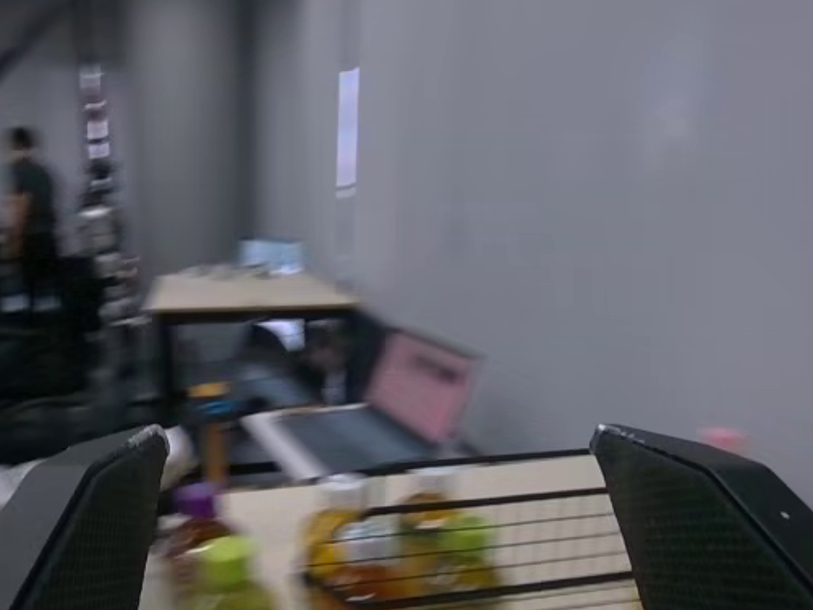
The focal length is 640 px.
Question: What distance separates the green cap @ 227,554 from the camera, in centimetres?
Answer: 38.6 centimetres.

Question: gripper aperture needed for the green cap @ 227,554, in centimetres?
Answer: It's about 3.0 centimetres across.

